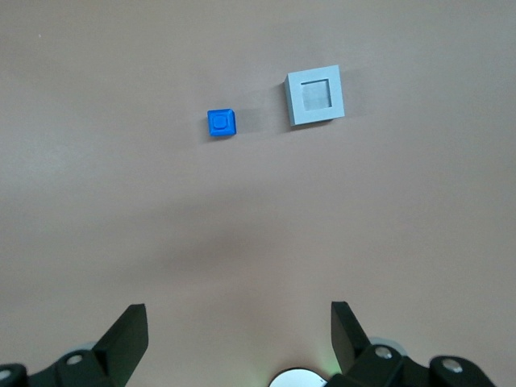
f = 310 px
**Question:** how far left or right do the fingers have to go to be in line with the small bright blue plastic block located at (221, 120)
Tell me briefly.
**Answer:** 64 mm to the left, more or less.

**Question:** Looking through the gripper camera, what's the vertical distance between the gripper's aim line and the small bright blue plastic block located at (221, 120)? Answer in a sentence.
**Answer:** You need 132 mm up.

**Question:** how far ahead along the gripper direction is the small bright blue plastic block located at (221, 120)
Answer in a sentence.
**Answer:** It's 418 mm.

